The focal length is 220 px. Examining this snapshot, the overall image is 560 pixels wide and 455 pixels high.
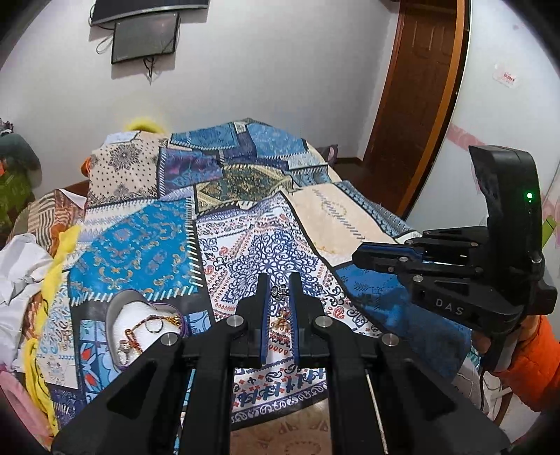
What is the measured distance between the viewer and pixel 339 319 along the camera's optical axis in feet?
0.69

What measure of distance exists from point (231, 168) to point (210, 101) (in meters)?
1.04

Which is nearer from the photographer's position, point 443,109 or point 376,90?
point 443,109

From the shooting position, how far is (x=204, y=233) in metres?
0.33

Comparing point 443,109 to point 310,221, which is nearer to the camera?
point 310,221

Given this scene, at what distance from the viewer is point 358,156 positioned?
2.26 m

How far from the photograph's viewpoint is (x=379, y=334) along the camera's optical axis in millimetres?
181

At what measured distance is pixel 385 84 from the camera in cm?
164.2

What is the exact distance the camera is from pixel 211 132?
762 mm

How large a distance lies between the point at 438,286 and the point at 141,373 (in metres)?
0.15

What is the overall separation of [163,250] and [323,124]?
185.6 cm

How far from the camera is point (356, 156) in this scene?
225.5cm

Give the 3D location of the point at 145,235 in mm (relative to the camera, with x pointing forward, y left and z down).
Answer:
(309, 228, 16)

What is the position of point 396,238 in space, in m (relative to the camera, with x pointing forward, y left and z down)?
(0.365, -0.219, 0.024)

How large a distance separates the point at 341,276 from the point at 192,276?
199 millimetres

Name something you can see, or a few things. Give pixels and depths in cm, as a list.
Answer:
- wooden door (416,98): 136.9 cm
- patchwork bedspread (244,217): 36.2 cm
- purple jewelry box (139,329): 18.0 cm

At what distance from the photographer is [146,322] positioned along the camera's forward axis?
0.19 meters

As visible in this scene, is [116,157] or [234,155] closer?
[116,157]
